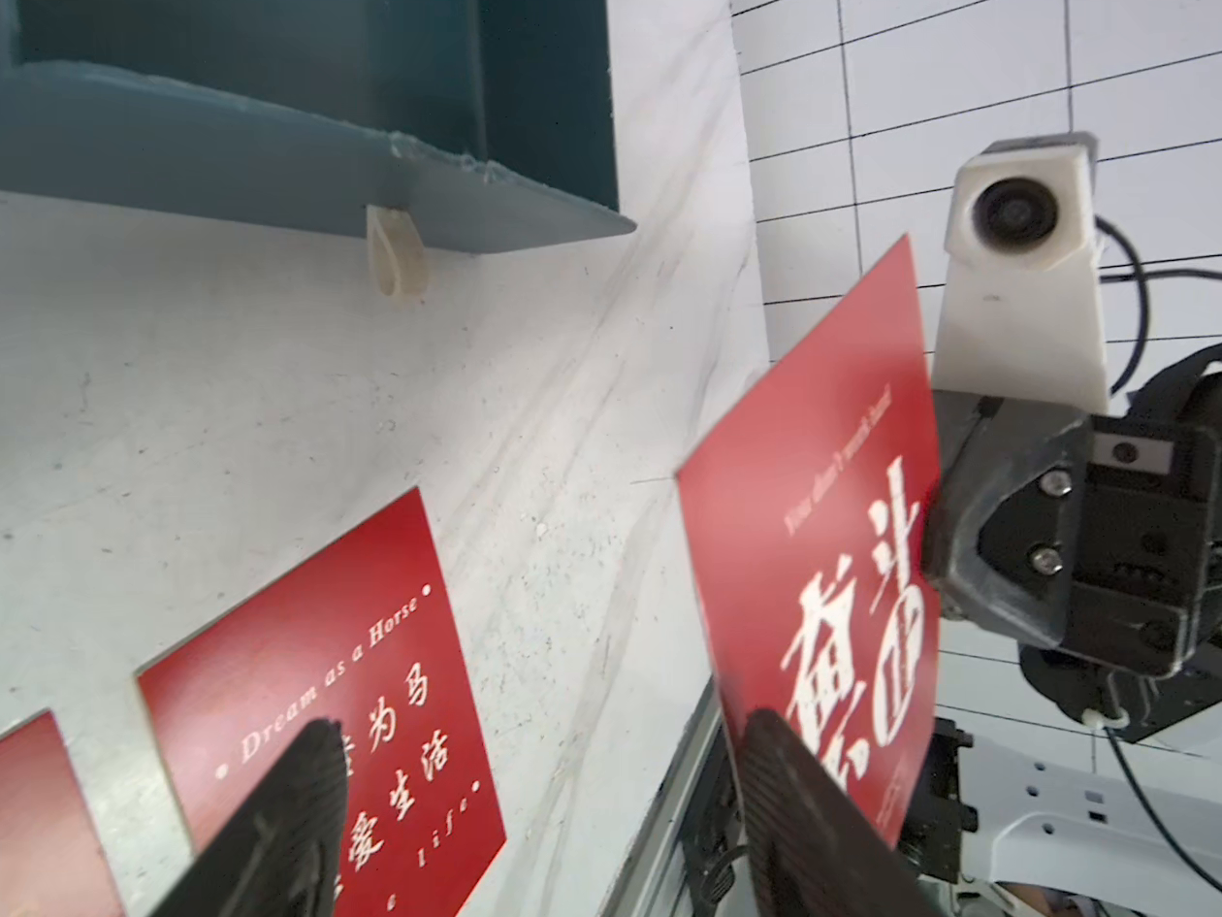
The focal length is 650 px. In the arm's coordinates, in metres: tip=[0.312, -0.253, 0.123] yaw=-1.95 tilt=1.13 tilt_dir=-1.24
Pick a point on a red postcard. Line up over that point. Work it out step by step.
Red postcard: pixel (810, 476)
Spot straight below the gripper: (139, 644)
Offset right in the image: about 0.034 m
Offset up in the image: about 0.034 m
Image right, in the arm's axes = (cos(yaw), sin(yaw)) = (cos(-1.95), sin(-1.95)) = (-0.370, -0.929)
Image up, in the arm's axes = (-sin(yaw), cos(yaw)) = (0.929, -0.370)
Move = offset right * image right + offset up * image up = 0.034 * (-0.370, -0.929) + 0.034 * (0.929, -0.370) = (0.019, -0.044) m
Goal = tip + move = (0.312, -0.253) + (0.019, -0.044) = (0.331, -0.297) m
Length of the move = sqrt(0.019^2 + (-0.044)^2) = 0.048 m
Lined up to begin with (within 0.02 m)? 0.048 >= 0.02, so no
